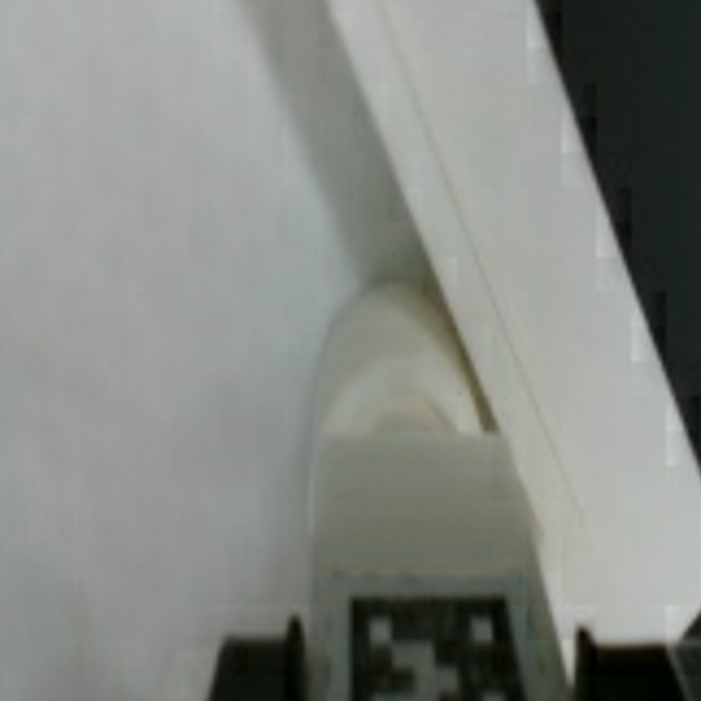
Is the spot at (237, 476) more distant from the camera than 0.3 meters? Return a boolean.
false

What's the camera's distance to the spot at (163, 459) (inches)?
Somewhere near 5.8 inches.

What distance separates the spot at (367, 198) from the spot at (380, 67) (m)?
Roughly 0.031 meters in a straight line.

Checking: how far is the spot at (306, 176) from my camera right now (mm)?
137 millimeters from the camera.

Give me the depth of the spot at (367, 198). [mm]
It's 138 millimeters away.

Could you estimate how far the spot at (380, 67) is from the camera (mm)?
Somewhere near 108 millimeters.

